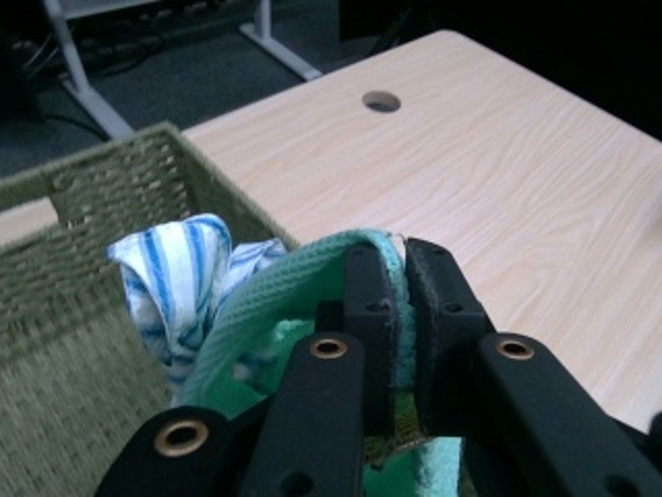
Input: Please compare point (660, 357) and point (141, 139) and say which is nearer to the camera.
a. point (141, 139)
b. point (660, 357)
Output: a
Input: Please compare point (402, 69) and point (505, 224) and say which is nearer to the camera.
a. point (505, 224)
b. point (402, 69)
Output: a
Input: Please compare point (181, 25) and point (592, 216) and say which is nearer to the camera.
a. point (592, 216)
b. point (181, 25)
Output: a
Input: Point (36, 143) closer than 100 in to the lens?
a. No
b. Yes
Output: b
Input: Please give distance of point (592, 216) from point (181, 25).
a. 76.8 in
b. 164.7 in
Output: a
